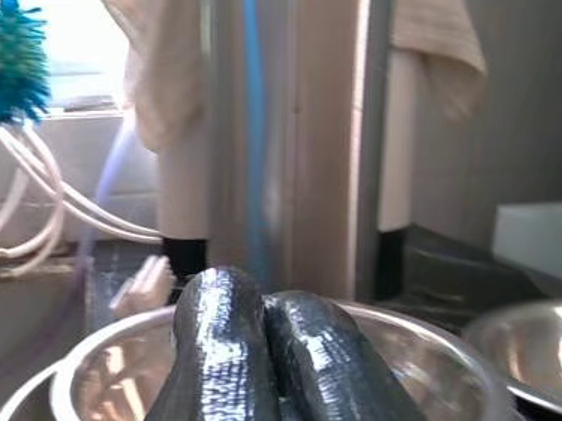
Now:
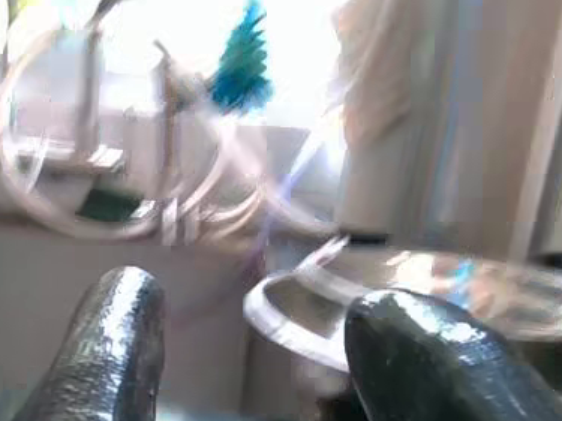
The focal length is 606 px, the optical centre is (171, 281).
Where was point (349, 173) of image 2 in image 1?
[160, 174]
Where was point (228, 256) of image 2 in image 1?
[46, 284]
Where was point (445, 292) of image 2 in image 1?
hidden
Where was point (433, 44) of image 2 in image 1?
[213, 22]
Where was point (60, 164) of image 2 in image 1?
out of view
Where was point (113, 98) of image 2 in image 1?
out of view
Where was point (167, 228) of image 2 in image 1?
out of view
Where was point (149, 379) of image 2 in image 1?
on the gripper
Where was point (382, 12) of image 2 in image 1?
out of view
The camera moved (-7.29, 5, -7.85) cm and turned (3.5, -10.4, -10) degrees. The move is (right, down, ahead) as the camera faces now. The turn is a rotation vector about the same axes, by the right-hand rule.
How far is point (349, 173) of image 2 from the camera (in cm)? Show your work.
In image 1: (160, 174)
Lens distortion: small
With the camera's turn undone = (160, 174) rotated by (-3.5, 10.4, 10) degrees = (286, 220)
Shift in x = 286 - 349 = -63 px
Pixels from centre = 286 - 171 = 115 px
Depth = (focal length × move right - pixels from centre × move ahead) / shift = (606 × (-7.29) - 115 × (-7.85)) / (-63) = (-4417.74 - (-902.75)) / (-63) = -3514.99 / (-63) = 55.8 cm
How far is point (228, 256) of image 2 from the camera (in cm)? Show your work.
In image 1: (46, 284)
Lens distortion: small
With the camera's turn undone = (46, 284) rotated by (-3.5, 10.4, 10) degrees = (155, 309)
Shift in x = 155 - 228 = -73 px
Pixels from centre = 155 - 171 = -16 px
Depth = (focal length × move right - pixels from centre × move ahead) / shift = (606 × (-7.29) - (-16) × (-7.85)) / (-73) = (-4417.74 - 125.6) / (-73) = -4543.34 / (-73) = 62.2 cm
